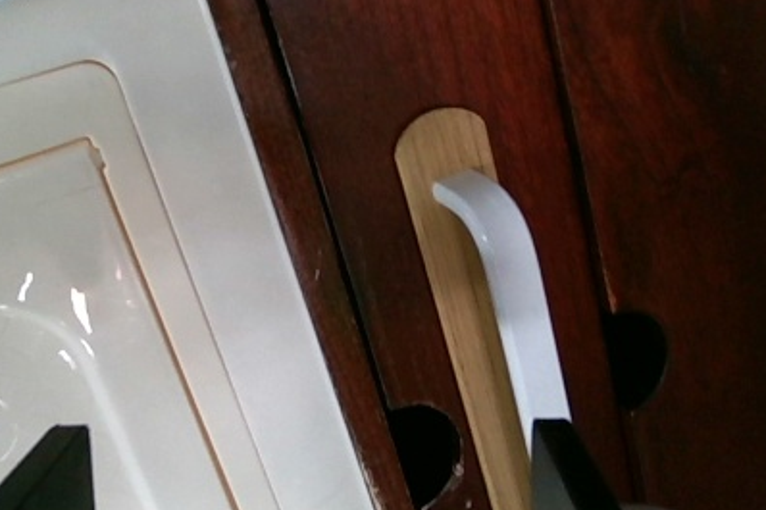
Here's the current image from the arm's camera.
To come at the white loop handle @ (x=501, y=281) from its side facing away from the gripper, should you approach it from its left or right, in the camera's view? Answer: right
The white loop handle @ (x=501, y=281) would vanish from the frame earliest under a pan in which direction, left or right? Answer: left
